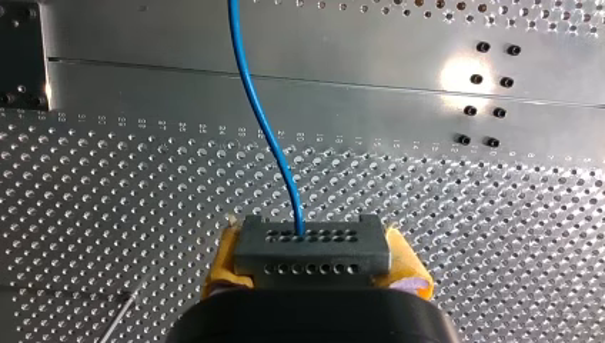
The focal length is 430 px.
### the depth at the spot at pixel (x=214, y=89) in centimetres?
42.4

### Could you estimate how far the spot at pixel (x=49, y=175) is from the camera in centimetres?
45.0

### How far do you reckon the spot at pixel (x=49, y=175) is from the spot at pixel (x=236, y=112) in centimetres?
20.8

### Is the spot at pixel (x=14, y=137) less than 100 centimeters out from the lens? (Y/N)
Y.

### For this image, is the spot at pixel (x=203, y=239) less than 30 centimeters away from the camera? (Y/N)
N.

### The spot at pixel (x=484, y=287) and the spot at pixel (x=203, y=239): distance in centimetres?
32.5

### Estimate the distance between the camera and the spot at pixel (x=236, y=112). Answer in centimetres.
43.1

